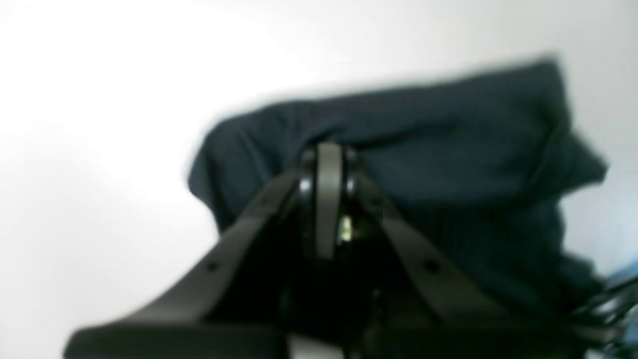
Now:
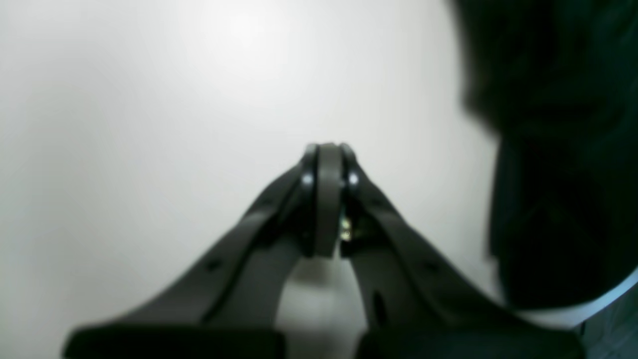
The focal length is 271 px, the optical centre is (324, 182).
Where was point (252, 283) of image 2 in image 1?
on the gripper
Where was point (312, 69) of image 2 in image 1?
hidden
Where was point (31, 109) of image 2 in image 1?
out of view
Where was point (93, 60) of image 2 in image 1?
out of view
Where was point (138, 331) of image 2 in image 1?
on the gripper
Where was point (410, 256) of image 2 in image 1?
on the gripper
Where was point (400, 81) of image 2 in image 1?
hidden
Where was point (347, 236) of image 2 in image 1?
on the gripper
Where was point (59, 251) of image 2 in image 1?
out of view
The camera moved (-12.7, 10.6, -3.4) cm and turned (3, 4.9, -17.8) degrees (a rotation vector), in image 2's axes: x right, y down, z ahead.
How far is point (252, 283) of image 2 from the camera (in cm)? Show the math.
Same point in image 1: it moves with the camera, so can't triangulate
Estimated depth ≈ 6.8 cm
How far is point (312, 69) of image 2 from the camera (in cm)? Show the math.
Same point in image 1: hidden, so can't triangulate
Estimated depth ≈ 14.9 cm
